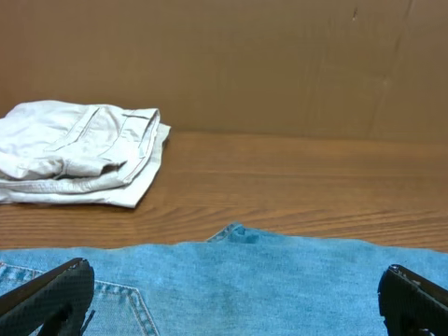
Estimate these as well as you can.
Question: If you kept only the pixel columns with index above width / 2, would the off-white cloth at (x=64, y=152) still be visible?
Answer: no

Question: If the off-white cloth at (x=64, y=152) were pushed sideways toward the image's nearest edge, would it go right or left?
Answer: left

